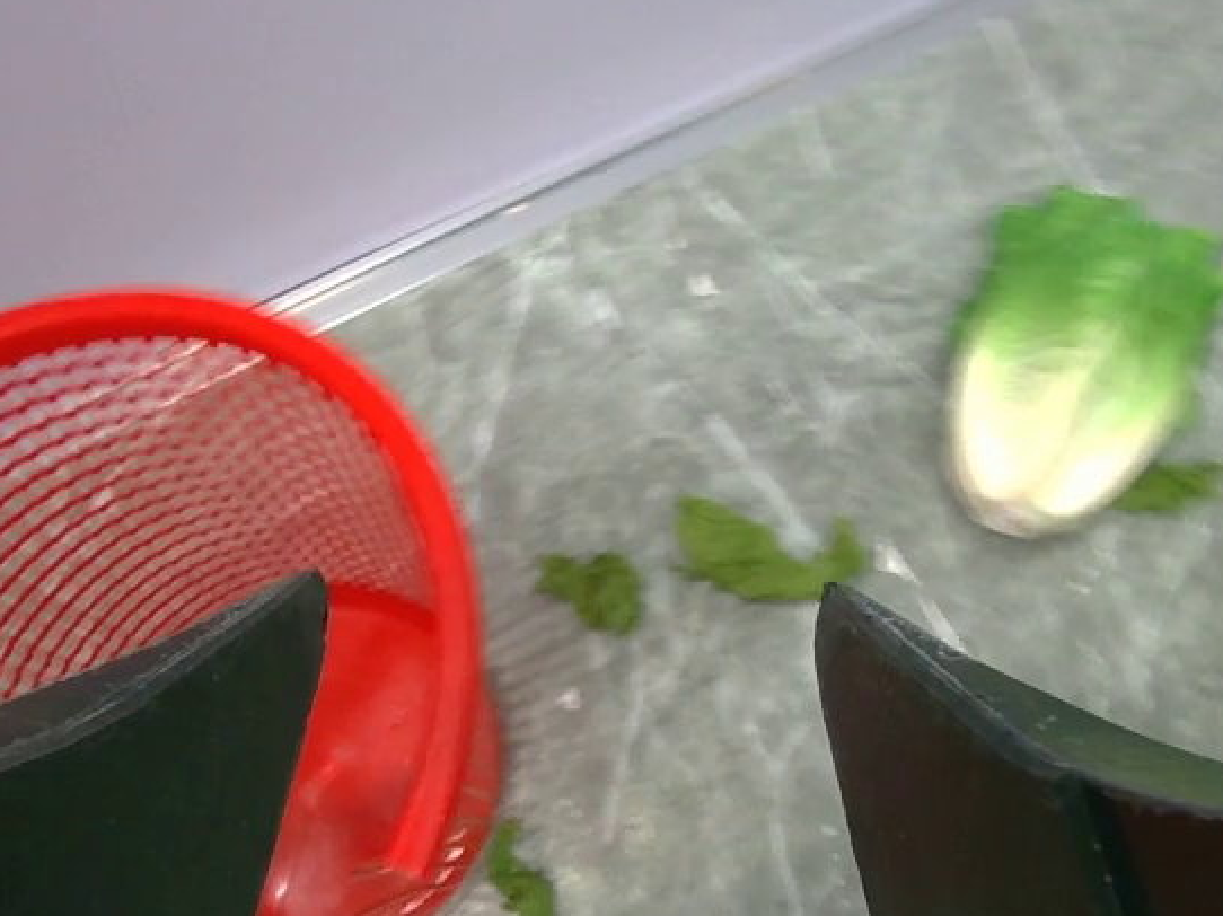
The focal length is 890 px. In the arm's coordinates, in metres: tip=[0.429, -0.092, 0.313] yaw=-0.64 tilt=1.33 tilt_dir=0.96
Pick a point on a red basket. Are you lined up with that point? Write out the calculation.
Red basket: at (113, 463)
Spot straight below the gripper: (655, 808)
Gap right in the picture ~ -0.209 m
Gap up in the picture ~ 0.114 m
Picture right, in the arm's axes = (cos(yaw), sin(yaw)) = (cos(-0.64), sin(-0.64)) = (0.802, -0.597)
Picture up, in the arm's axes = (-sin(yaw), cos(yaw)) = (0.597, 0.802)
Move = gap right * picture right + gap up * picture up = -0.209 * (0.802, -0.597) + 0.114 * (0.597, 0.802) = (-0.100, 0.216) m
Goal = tip + move = (0.429, -0.092) + (-0.100, 0.216) = (0.329, 0.124) m
Length of the move = sqrt((-0.100)**2 + 0.216**2) = 0.238 m
Lined up (within 0.02 m)? 0.238 >= 0.02, so no
